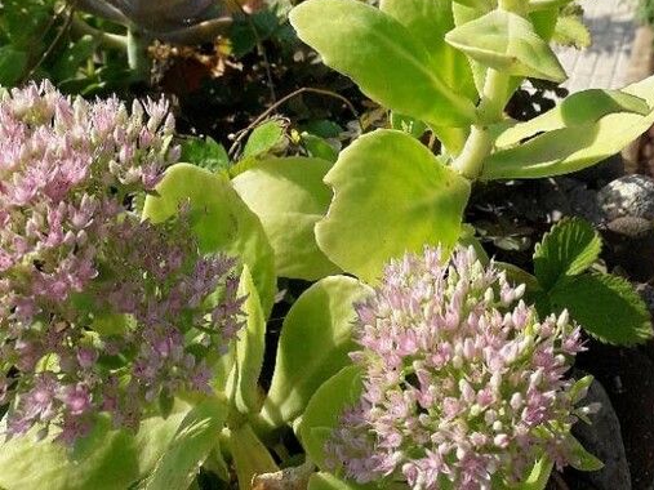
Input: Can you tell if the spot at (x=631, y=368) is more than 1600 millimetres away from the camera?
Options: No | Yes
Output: No
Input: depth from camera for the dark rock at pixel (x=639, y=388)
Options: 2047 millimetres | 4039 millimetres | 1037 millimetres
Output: 1037 millimetres
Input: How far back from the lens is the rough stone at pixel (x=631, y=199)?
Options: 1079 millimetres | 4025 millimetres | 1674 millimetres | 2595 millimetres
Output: 1079 millimetres
